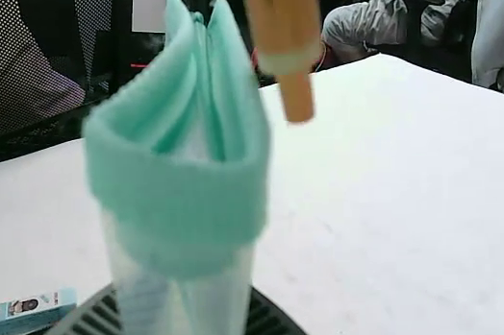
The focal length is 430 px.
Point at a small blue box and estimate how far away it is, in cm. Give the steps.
Location: (35, 312)
Edge pixels: (25, 299), (32, 331)
Size in pixels = sqrt((32 - 25)**2 + (331 - 299)**2) = 33 px
Actual size ~ 2.1 cm
Distance from the camera = focal length * actual size / size in pixels = 430 * 2.1 / 33 = 27.4 cm
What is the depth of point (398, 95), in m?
0.589
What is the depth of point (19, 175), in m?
0.442
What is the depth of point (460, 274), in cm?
32.1
